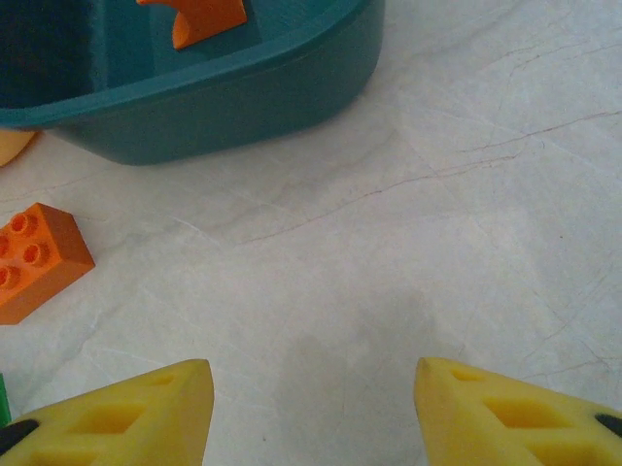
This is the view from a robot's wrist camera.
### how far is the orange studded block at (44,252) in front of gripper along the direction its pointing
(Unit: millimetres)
67 millimetres.

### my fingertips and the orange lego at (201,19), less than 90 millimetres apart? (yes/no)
No.

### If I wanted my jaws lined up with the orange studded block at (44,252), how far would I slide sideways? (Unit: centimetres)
10.9 centimetres left.

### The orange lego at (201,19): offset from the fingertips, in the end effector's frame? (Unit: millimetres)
50 millimetres left, then 84 millimetres up, then 131 millimetres forward.

